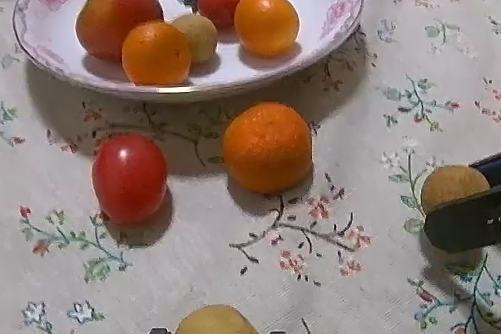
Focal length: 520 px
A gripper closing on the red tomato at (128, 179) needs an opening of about 2.9 cm.
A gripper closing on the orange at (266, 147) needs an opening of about 3.6 cm.
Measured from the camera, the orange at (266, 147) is 19.7 cm away.
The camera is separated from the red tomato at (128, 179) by 19.1 cm.
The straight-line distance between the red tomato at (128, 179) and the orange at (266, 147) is 5.4 cm.
